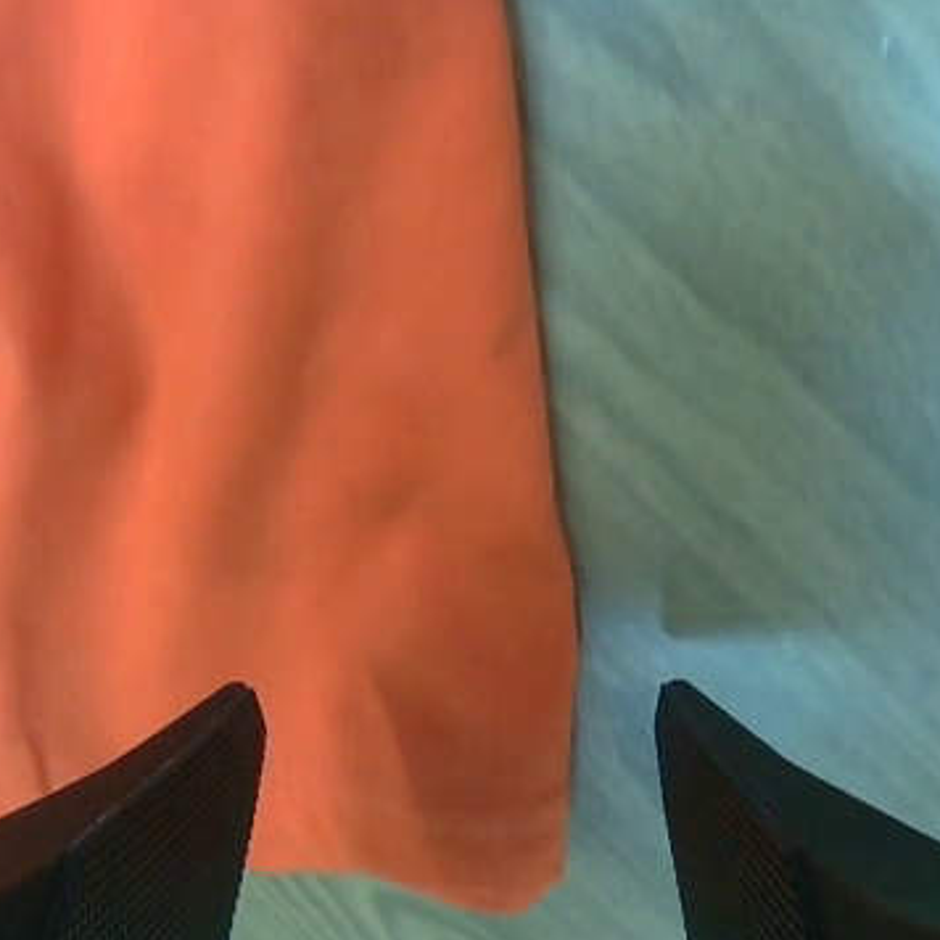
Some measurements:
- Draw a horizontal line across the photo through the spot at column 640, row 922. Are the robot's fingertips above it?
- Yes.
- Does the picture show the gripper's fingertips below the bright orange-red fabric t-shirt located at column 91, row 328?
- Yes.
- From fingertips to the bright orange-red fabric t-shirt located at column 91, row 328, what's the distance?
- The bright orange-red fabric t-shirt located at column 91, row 328 is located 8.1 cm from the end effector's fingertips.
